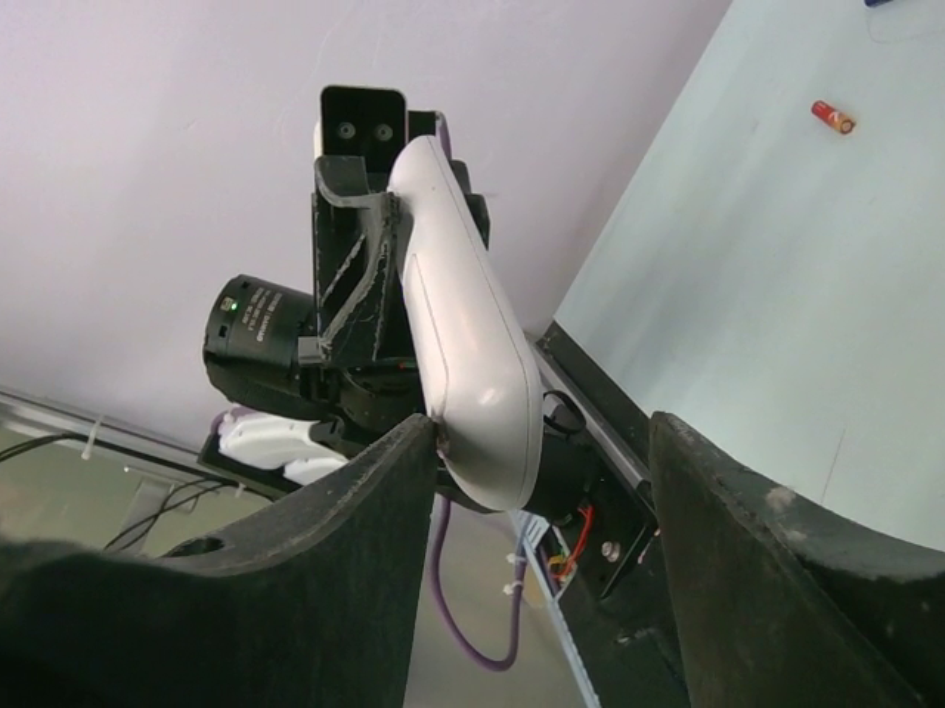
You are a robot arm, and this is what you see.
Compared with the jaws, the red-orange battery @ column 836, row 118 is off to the right.
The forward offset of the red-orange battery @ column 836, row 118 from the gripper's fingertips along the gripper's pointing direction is thirty-one centimetres.
